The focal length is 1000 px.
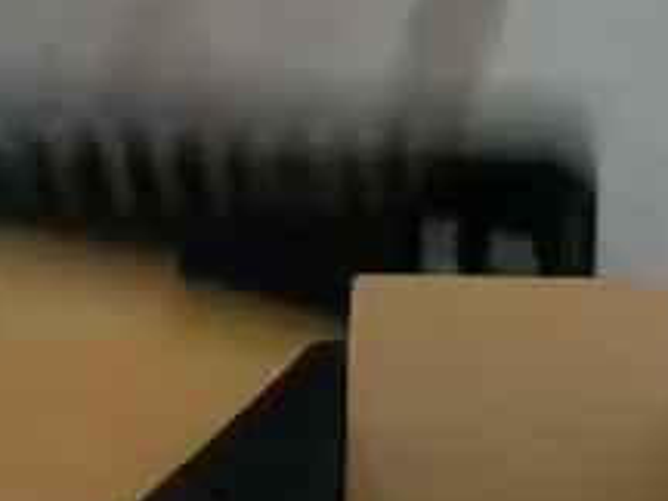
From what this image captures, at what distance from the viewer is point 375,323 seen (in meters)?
0.091

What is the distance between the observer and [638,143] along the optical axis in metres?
0.196

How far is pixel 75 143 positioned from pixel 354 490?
110mm

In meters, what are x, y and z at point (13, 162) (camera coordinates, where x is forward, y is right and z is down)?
(0.176, -0.055, -0.015)

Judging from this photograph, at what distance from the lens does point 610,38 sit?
0.192 m

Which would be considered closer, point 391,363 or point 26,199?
point 391,363

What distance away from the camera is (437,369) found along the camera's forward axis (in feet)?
0.292

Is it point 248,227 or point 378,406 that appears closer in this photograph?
point 378,406

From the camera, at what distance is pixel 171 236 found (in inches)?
7.14

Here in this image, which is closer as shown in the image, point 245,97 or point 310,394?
point 310,394

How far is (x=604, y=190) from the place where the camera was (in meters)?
0.195

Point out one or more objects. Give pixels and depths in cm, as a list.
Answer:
- orange block (514,443): 8.6 cm

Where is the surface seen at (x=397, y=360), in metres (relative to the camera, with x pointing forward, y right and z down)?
(0.090, 0.006, 0.010)

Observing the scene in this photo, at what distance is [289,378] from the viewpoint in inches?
3.77

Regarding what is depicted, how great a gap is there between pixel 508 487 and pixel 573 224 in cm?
11.6

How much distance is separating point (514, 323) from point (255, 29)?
0.106 meters

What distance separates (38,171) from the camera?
177 mm

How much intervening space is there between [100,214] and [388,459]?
4.18 inches
